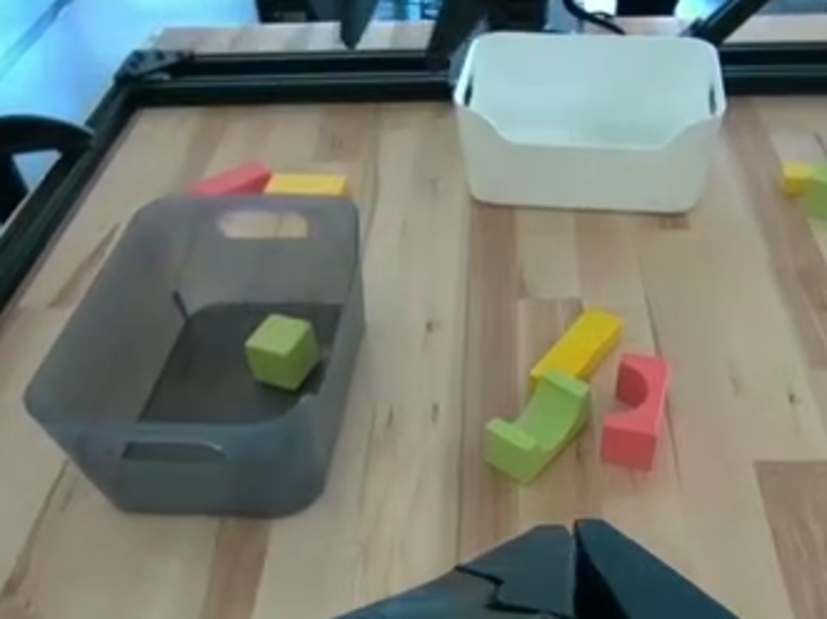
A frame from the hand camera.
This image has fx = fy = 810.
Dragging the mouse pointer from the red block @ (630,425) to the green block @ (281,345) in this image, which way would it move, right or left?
left

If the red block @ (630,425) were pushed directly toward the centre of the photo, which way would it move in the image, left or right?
left

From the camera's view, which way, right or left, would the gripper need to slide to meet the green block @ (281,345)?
left

